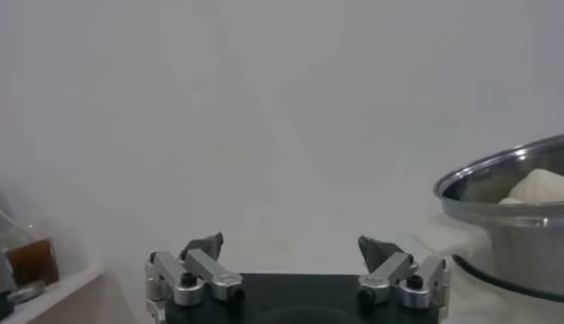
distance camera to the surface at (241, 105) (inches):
25.8
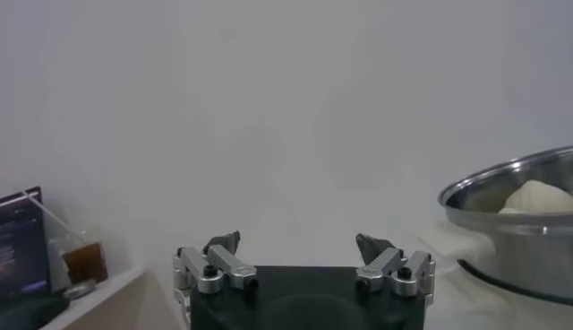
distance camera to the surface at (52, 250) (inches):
26.1
